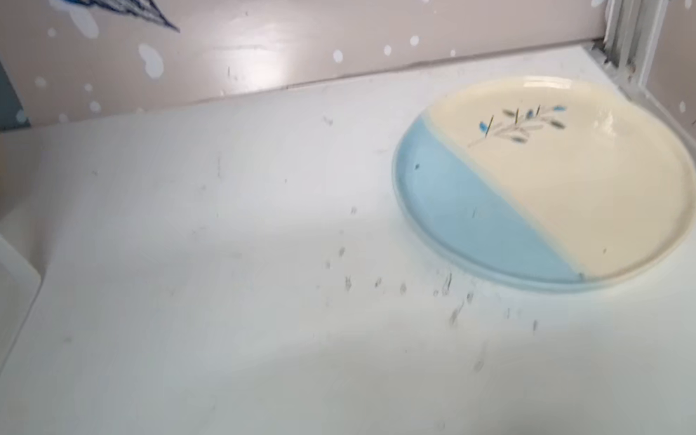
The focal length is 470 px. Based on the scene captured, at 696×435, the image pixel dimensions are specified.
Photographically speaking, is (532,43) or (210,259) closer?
(210,259)

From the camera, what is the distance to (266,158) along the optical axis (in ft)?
1.28

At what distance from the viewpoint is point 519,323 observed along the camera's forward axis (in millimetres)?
256

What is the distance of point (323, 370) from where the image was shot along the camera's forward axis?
259mm

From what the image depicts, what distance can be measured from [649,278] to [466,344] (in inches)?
4.84

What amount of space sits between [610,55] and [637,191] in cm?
22.4

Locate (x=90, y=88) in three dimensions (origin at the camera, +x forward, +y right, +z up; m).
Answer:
(0.497, -0.227, 0.111)

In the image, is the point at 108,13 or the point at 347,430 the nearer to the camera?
the point at 347,430

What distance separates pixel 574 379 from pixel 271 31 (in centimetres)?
39.1

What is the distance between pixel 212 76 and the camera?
1.628 feet

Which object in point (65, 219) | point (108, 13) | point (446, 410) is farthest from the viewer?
point (108, 13)

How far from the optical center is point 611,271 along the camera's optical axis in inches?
10.32

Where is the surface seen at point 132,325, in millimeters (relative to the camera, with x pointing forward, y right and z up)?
(300, -115, -56)

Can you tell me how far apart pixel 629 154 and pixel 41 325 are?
0.40 m

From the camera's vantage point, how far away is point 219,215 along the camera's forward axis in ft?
1.16

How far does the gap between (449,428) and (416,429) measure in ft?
0.05

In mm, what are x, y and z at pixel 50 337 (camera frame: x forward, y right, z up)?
(303, -156, -61)

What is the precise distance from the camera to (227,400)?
259mm

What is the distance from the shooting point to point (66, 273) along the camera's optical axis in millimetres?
334

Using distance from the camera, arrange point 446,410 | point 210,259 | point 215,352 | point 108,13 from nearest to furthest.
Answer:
point 446,410
point 215,352
point 210,259
point 108,13

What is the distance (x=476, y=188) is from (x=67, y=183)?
11.65 inches

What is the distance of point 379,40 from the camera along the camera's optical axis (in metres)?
0.47

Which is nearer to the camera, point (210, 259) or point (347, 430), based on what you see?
point (347, 430)
